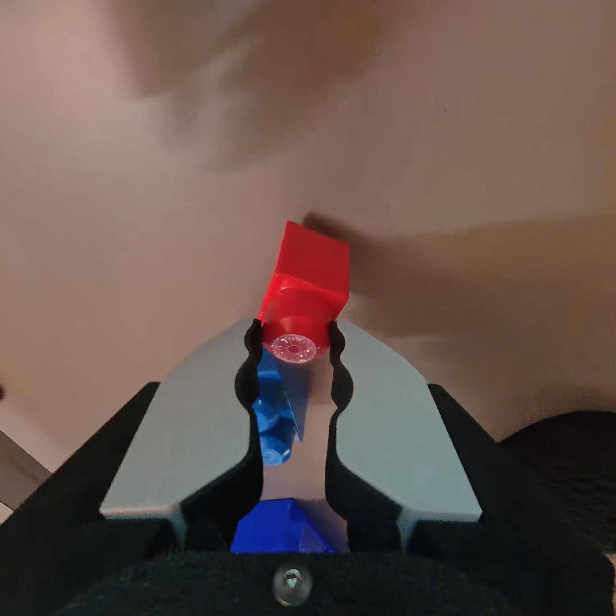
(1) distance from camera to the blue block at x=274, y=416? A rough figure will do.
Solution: 17 cm
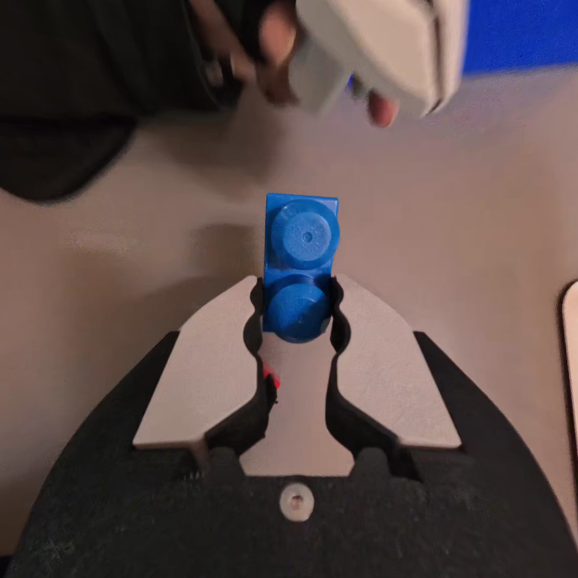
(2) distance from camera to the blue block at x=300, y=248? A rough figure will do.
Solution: 11 cm
